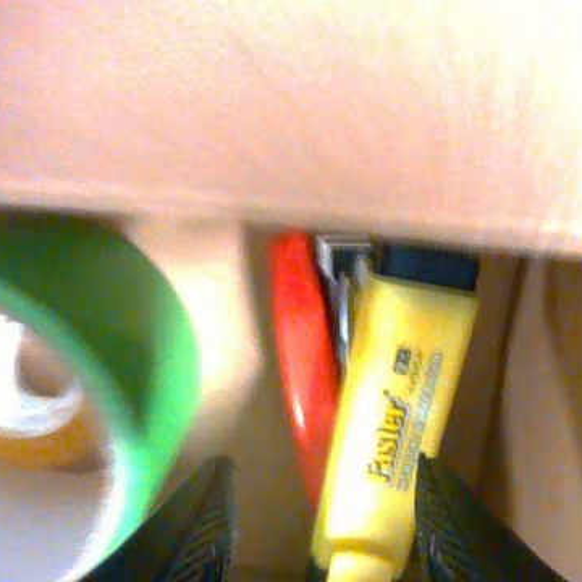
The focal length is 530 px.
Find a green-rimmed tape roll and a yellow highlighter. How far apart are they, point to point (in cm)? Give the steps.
Green-rimmed tape roll: pixel (49, 267), depth ≈ 11.3 cm
Yellow highlighter: pixel (416, 316), depth ≈ 11.0 cm
Offset in the image plane ≈ 7.9 cm
Depth offset = 11.3 − 11.0 = 0.3 cm
Distance = √(offset in the image plane² + depth offset²) = √(7.9² + 0.3²) = 7.9 cm
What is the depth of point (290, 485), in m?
0.162
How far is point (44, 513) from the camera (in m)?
0.150
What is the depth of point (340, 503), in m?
0.123
